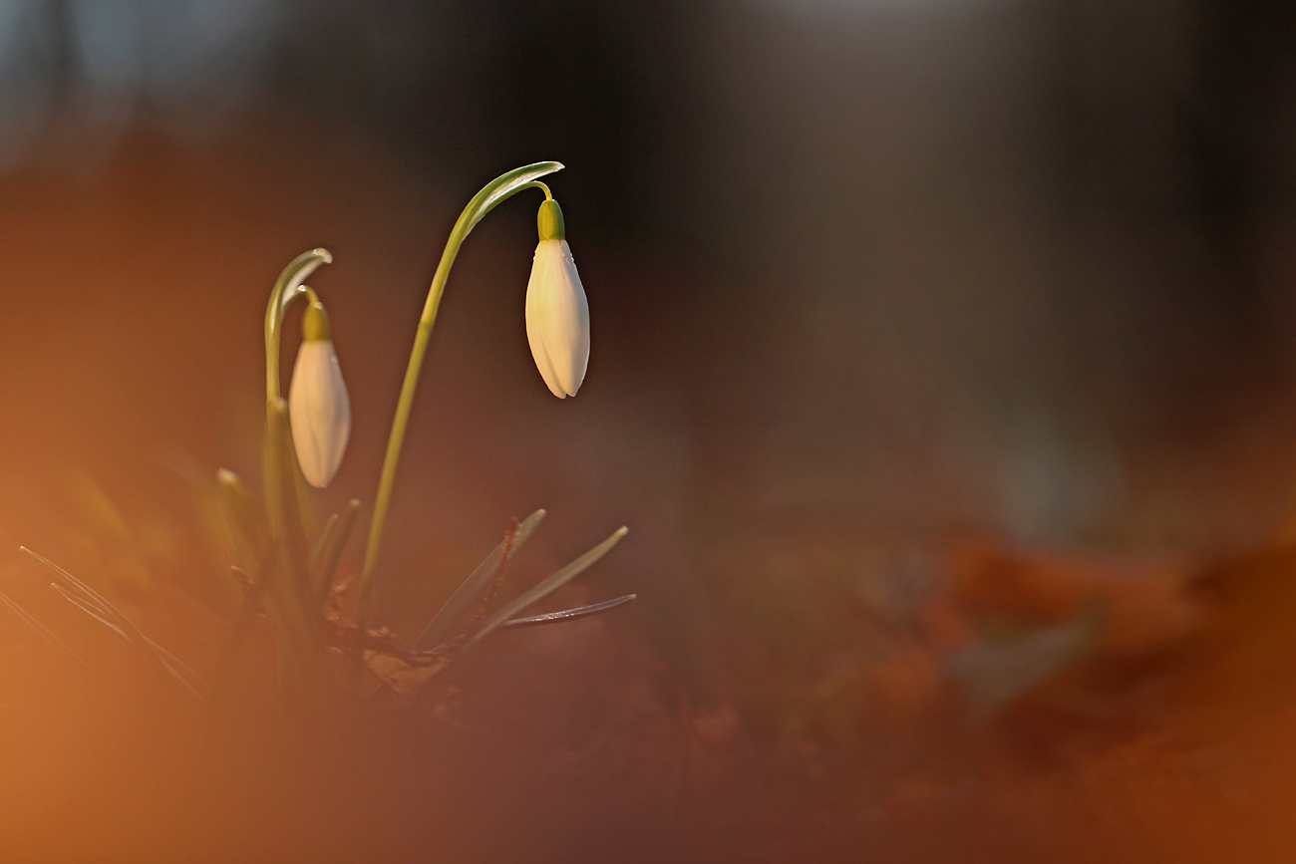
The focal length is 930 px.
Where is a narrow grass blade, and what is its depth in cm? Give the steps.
Pixel: (126, 627)
Edges: (18, 547), (201, 694)
Apparent size = √((201 - 18)² + (694 - 547)²) = 235 px
Physical size ≈ 3.1 cm
Depth = focal length · physical size / apparent size = 930 · 3.1 / 235 = 12.3 cm
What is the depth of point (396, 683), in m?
0.125
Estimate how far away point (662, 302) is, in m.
0.179
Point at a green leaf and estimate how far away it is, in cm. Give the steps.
Pixel: (547, 586)
Edges: (462, 649), (629, 528)
Apparent size = √((629 - 462)² + (649 - 528)²) = 206 px
Physical size ≈ 3.0 cm
Depth = focal length · physical size / apparent size = 930 · 3.0 / 206 = 13.5 cm
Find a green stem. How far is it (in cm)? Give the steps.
Pixel: (419, 353)
Edges: (357, 621), (512, 169)
Apparent size = √((512 - 357)² + (621 - 169)²) = 478 px
Physical size ≈ 7.0 cm
Depth = focal length · physical size / apparent size = 930 · 7.0 / 478 = 13.6 cm
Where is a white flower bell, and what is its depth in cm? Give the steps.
Pixel: (557, 309)
Edges: (549, 199), (565, 397)
Apparent size = √((565 - 549)² + (397 - 199)²) = 199 px
Physical size ≈ 2.8 cm
Depth = focal length · physical size / apparent size = 930 · 2.8 / 199 = 13.1 cm
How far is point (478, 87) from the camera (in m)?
0.162
